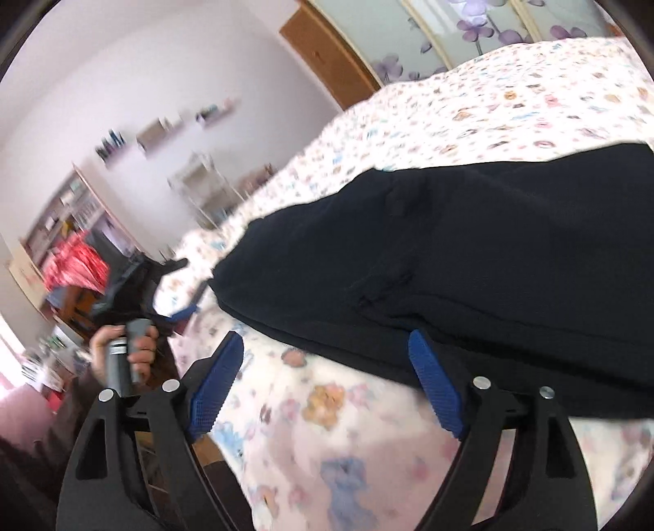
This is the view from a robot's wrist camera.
Q: How much is the distance from the pants at (470, 262) to the surface at (155, 184)? In mm, please. Tell me briefly.
A: Best guess: 2476 mm.
Q: Depth estimate for the surface at (155, 184), please. In mm, please. Tell me briefly.
A: Approximately 1829 mm.
Q: Not the pixel distance, the real one: how far is the surface at (370, 77) from the surface at (480, 119)? In mm, please. Answer in a sentence.
A: It comes to 2217 mm.
Q: Is the surface at (165, 212) or is the pants at (470, 262) the farther one from the camera? Answer in a sentence.
A: That's the surface at (165, 212).
Q: Of the surface at (480, 119) and the surface at (475, 431), which has the smaller depth? Tell me briefly.
A: Closer: the surface at (475, 431)
Q: Work out how far the surface at (370, 77) is from the camera's viewpoint. In mm, please. Tell me briefly.
A: Roughly 1883 mm from the viewpoint.
Q: What's the distance to the surface at (401, 368) from the camera position? In mm, please. Tell me briefly.
A: 133 mm or so.
Q: Camera-to-surface at (259, 167) range? In mm, please. Answer in a sentence.
A: Its depth is about 2454 mm.
